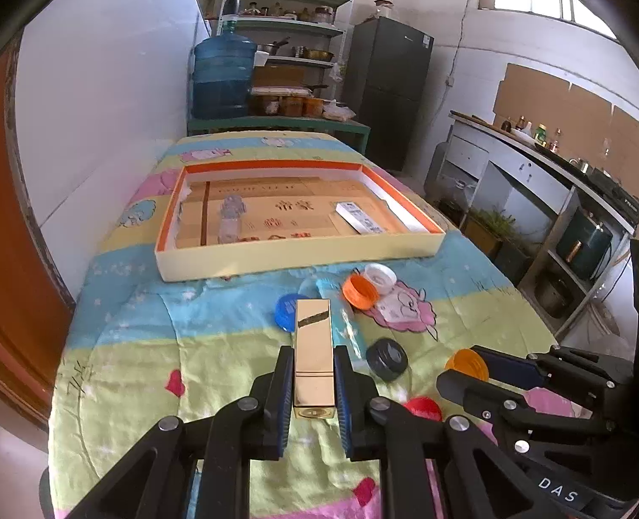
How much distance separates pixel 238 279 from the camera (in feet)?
0.707

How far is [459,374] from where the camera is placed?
0.118m

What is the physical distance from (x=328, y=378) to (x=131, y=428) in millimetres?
125

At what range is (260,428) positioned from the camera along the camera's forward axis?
0.067 m

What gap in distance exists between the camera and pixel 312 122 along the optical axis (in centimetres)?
102.6

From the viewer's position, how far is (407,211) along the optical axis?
0.342m

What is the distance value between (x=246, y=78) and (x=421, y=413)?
1.203 m

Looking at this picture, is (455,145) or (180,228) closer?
(180,228)

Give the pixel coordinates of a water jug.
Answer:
[224,81]

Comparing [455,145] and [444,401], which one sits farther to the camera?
[455,145]

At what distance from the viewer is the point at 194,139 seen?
0.636 metres

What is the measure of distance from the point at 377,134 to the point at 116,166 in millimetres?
2160

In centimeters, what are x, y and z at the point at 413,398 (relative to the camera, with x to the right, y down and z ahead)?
(6.0, 8.7, 14.0)

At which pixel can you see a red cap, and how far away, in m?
(423, 408), 0.135 m

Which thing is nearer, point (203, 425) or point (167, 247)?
point (203, 425)

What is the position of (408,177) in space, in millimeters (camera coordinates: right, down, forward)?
(870, -822, 2366)

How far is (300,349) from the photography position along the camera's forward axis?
0.368 feet

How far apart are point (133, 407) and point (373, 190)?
1.364 ft

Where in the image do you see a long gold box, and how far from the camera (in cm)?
(313, 350), 11.2 cm

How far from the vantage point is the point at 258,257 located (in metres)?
0.214
